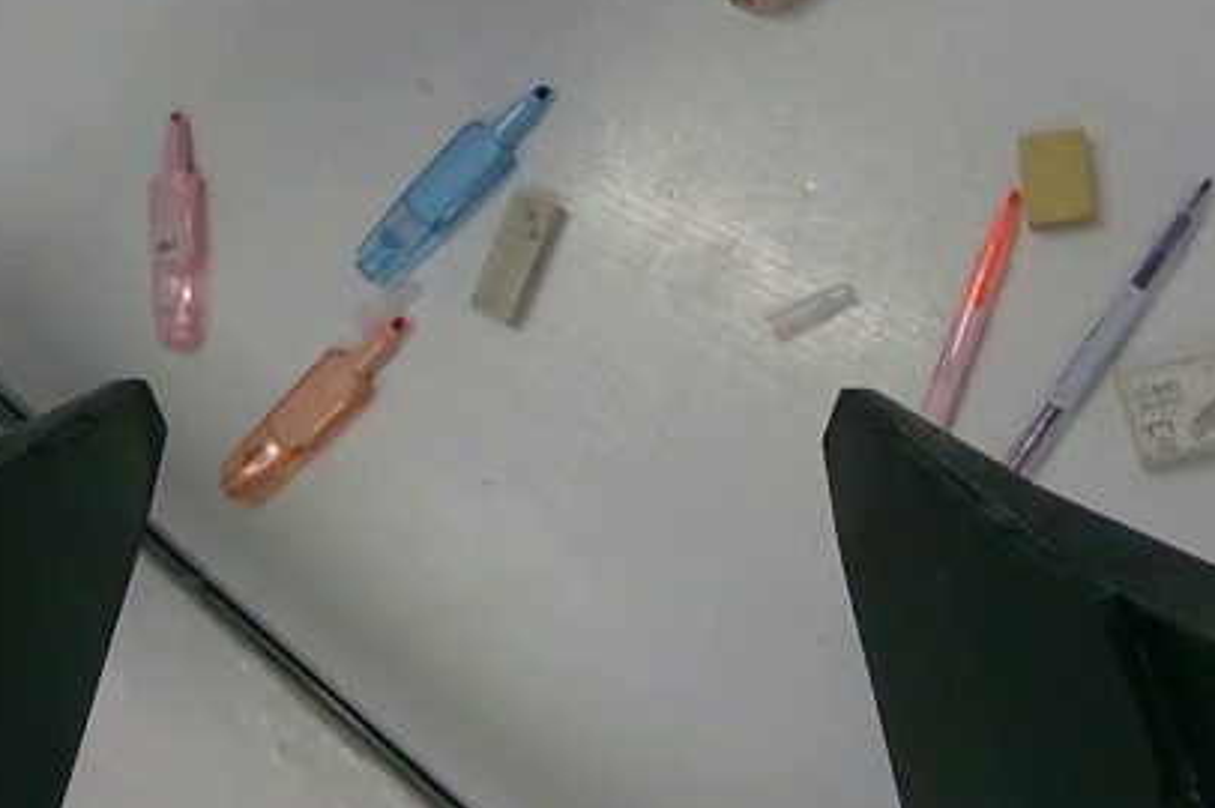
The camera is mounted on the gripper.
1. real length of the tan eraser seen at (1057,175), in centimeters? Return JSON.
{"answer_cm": 3}
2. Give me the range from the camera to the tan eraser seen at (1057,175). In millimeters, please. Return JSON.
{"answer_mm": 410}
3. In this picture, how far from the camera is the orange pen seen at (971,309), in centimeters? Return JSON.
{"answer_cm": 42}
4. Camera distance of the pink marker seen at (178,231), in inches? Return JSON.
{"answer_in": 22}
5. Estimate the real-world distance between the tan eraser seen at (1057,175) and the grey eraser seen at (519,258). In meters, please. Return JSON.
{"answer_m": 0.21}
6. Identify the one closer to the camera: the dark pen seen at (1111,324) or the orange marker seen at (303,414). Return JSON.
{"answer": "dark pen"}
